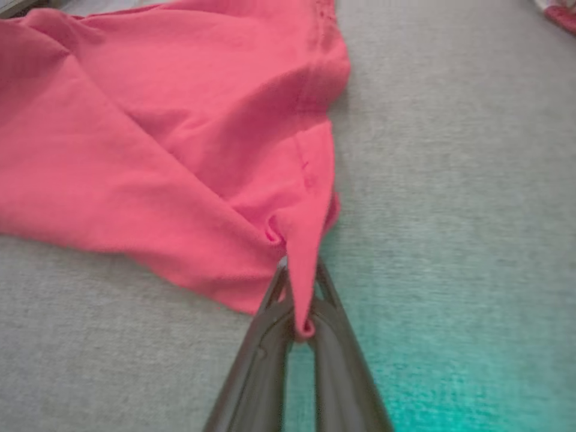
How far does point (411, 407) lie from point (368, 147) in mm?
98

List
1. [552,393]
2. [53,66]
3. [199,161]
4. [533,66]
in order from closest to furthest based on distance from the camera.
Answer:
[552,393], [199,161], [533,66], [53,66]

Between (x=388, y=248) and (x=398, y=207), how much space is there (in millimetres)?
18

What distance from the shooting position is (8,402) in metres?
0.095

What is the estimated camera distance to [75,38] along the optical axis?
21.7cm

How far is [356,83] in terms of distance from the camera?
156 mm

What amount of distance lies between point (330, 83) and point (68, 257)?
0.136 m

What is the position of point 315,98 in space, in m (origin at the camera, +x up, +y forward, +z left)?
(0.054, 0.140, -0.013)

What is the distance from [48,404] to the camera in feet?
0.304

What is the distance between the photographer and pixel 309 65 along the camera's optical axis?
0.447ft

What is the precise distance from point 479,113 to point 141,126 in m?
0.160

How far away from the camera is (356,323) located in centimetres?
9.1

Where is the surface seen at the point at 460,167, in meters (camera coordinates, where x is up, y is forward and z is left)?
(0.019, 0.116, -0.069)

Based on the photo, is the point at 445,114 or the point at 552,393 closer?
the point at 552,393

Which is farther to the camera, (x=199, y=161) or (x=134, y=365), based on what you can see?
(x=199, y=161)

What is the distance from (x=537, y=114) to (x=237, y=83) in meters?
0.143

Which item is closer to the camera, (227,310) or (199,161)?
(227,310)

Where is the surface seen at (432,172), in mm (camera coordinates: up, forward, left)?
(17, 117, -57)

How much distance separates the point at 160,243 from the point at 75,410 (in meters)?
0.061

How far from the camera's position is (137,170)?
0.129 m

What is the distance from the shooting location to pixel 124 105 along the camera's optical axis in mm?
163

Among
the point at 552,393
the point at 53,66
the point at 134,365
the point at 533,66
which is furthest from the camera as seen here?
the point at 53,66

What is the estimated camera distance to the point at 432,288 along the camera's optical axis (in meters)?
0.093
